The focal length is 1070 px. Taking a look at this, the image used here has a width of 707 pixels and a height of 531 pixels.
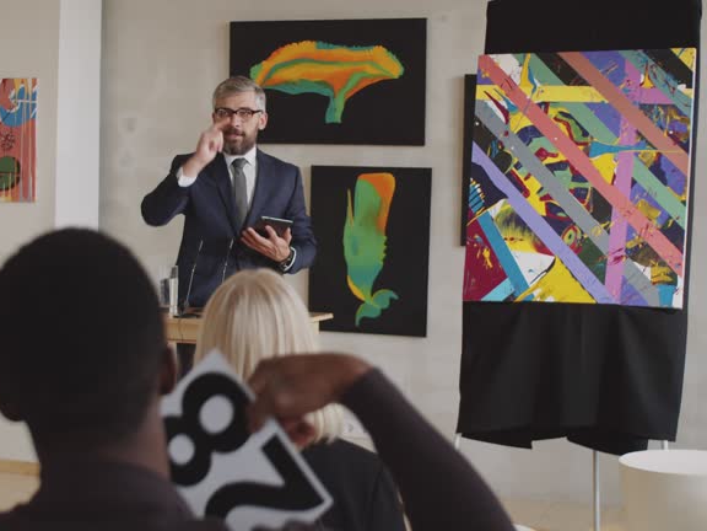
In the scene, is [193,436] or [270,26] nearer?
[193,436]

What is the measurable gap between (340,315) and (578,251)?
2.04 m

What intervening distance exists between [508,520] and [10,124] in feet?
15.6

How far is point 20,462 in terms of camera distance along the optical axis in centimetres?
537

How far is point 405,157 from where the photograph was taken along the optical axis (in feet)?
16.8

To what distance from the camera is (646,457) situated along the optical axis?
10.9 ft

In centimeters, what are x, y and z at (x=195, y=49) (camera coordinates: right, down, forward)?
(-80, -110, 541)

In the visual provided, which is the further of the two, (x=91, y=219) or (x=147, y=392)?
(x=91, y=219)

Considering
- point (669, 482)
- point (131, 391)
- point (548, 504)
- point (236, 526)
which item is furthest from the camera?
point (548, 504)

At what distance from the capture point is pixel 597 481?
3725mm

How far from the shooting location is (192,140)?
5.40 m

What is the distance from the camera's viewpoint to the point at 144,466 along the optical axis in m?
0.85

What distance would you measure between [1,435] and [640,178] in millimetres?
3601

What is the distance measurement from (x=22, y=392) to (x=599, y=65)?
2.80 m

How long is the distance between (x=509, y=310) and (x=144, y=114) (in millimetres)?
2793

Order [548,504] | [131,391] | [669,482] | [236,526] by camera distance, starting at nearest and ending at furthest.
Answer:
[131,391], [236,526], [669,482], [548,504]

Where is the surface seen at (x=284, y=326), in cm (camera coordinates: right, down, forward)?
(-10, 8, 148)

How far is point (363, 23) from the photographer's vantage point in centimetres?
515

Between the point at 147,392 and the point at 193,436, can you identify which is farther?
the point at 193,436

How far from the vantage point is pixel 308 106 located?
5.22 metres

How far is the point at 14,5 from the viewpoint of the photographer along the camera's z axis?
529cm

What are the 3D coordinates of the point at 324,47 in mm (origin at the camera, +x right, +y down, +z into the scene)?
(-141, -1060, 5186)

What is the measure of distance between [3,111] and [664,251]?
3471 millimetres
